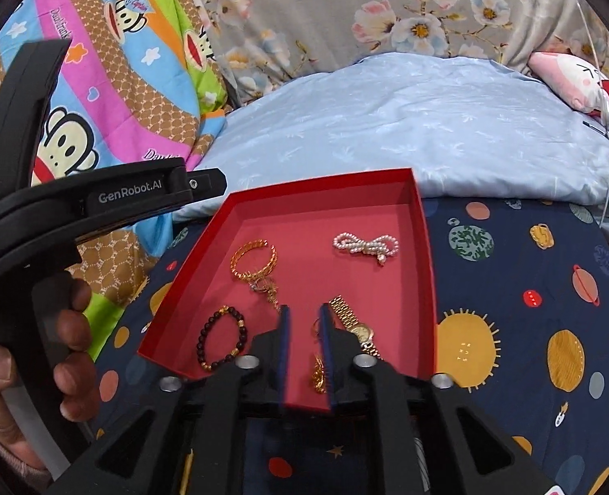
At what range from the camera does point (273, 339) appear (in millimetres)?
92

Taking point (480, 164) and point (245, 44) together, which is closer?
point (480, 164)

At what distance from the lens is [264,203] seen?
33.5 centimetres

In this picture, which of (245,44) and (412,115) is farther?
(245,44)

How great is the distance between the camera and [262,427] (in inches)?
6.16

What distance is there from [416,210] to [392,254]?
5.0 cm

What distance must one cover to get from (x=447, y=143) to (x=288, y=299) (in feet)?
0.989

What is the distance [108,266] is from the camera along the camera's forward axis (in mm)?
332

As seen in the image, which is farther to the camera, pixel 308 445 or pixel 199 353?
pixel 199 353

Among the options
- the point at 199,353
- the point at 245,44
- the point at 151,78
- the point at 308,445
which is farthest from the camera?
the point at 245,44

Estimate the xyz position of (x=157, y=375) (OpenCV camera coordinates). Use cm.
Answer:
(-16.1, 14.0, 21.6)

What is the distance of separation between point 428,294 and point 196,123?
2.168 ft

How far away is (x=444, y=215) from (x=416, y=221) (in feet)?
0.173

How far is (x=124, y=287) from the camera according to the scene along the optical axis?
1.090ft

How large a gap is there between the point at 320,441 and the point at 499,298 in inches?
7.30

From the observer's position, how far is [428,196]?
0.272m

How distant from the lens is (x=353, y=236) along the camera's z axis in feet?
0.845

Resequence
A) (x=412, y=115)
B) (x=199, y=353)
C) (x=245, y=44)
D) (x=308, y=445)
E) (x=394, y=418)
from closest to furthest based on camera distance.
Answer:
1. (x=394, y=418)
2. (x=308, y=445)
3. (x=199, y=353)
4. (x=412, y=115)
5. (x=245, y=44)

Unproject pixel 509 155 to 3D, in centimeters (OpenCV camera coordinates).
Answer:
(28.5, -13.0, 24.6)

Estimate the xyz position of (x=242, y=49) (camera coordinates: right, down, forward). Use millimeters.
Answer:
(-259, -830, 792)

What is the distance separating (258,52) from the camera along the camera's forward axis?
80.5cm

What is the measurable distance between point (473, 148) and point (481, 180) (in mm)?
78

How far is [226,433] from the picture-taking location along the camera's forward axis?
0.152 feet
